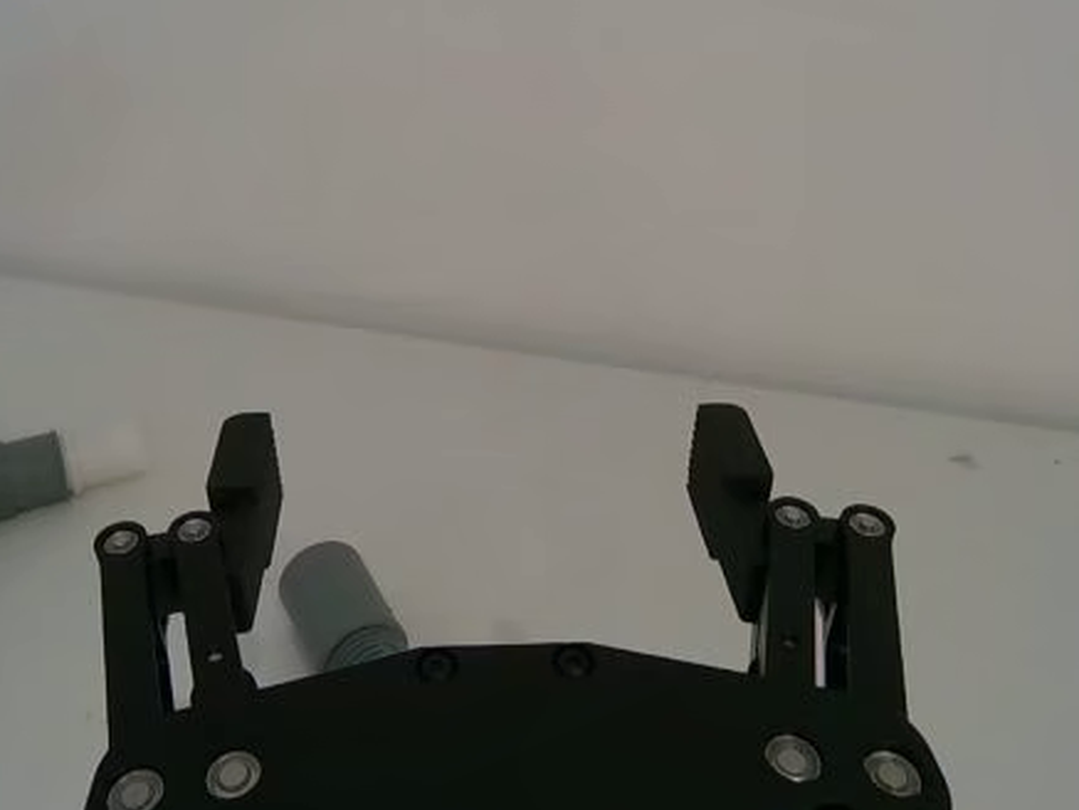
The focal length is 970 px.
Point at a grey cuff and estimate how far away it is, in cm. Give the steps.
Location: (337, 601)
Edge pixels: (292, 630), (378, 587)
Size in pixels = √((378 − 292)² + (630 − 587)²) = 96 px
Real size ≈ 2.7 cm
Distance = focal length × real size / size in pixels = 970 × 2.7 / 96 = 27.3 cm
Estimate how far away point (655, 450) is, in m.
0.405
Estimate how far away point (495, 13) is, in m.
0.393
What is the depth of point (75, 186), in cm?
50.3
